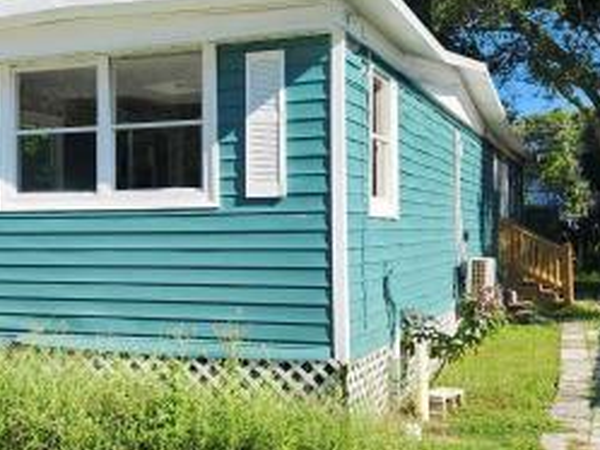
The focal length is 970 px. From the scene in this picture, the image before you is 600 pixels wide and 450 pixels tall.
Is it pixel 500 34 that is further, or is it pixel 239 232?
pixel 500 34

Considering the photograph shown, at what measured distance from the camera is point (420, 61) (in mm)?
9360

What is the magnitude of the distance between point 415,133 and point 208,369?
385 cm

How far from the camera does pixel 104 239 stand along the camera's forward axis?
282 inches

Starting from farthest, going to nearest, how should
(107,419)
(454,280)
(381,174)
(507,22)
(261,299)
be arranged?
(507,22)
(454,280)
(381,174)
(261,299)
(107,419)

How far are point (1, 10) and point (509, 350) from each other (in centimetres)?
739

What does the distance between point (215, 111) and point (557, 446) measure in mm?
3203

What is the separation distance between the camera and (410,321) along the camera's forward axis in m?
8.78

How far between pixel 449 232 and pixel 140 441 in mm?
7185

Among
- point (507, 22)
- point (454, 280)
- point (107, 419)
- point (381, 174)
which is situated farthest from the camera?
point (507, 22)

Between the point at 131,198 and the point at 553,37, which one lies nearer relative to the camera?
the point at 131,198

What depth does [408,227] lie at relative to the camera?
30.3 feet

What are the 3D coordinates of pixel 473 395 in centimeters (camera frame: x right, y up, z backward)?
(146, -147, -878)

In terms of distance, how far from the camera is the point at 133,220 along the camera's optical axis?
23.3 ft

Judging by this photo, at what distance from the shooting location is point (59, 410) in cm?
574

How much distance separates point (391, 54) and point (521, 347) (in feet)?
16.7

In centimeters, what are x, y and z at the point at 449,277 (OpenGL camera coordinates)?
(175, -63, -1217)

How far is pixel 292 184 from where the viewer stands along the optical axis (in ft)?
22.1

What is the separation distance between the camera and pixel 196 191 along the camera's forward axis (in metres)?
6.95

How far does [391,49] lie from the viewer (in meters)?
8.25

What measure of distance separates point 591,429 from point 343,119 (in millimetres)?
2893

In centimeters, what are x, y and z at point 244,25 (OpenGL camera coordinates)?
(-39, 139, -677)
